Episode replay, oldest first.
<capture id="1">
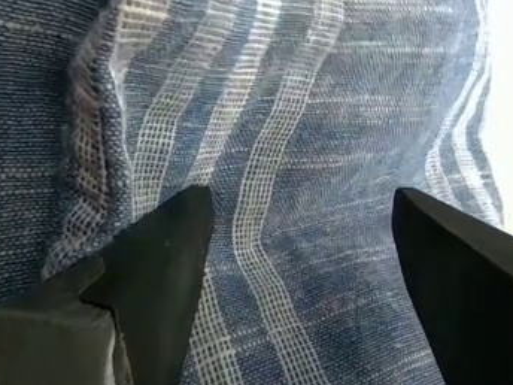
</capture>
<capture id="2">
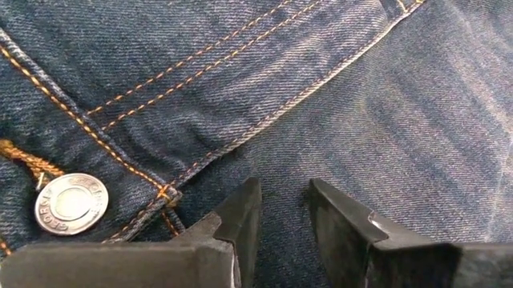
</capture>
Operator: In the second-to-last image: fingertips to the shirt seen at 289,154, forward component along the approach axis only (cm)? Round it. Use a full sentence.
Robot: The along-axis distance from the fingertips to the shirt seen at 289,154 works out to 2 centimetres.
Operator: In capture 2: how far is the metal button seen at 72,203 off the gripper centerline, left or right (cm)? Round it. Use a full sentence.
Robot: To be in line with the metal button seen at 72,203, the fingertips should slide 8 centimetres to the left.
